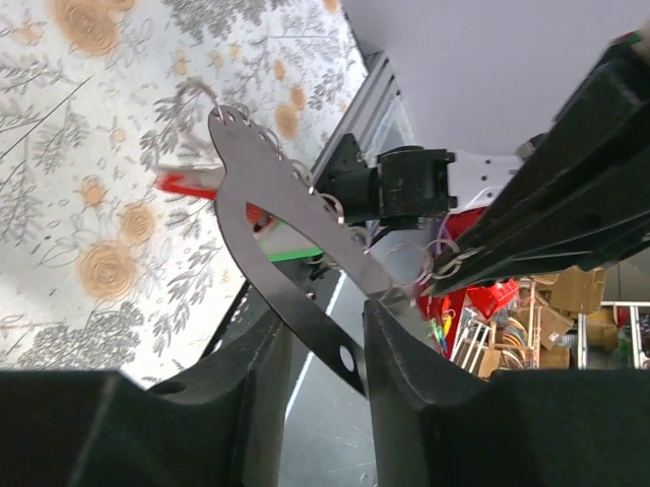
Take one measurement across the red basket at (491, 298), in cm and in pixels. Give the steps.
True size ≈ 33.1 cm
Opposite edges: (471, 304), (515, 295)
Size in the image = √((515 − 471)² + (304 − 295)²) = 45 px
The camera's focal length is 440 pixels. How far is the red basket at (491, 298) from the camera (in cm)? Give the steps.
Distance = focal length × true size ÷ size in the image = 440 × 33.1 ÷ 45 = 323.6 cm
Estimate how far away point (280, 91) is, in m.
0.477
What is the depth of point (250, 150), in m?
0.144
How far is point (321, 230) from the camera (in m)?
0.164
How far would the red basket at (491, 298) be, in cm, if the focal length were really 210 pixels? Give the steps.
Distance = focal length × true size ÷ size in the image = 210 × 33.1 ÷ 45 = 154.5 cm
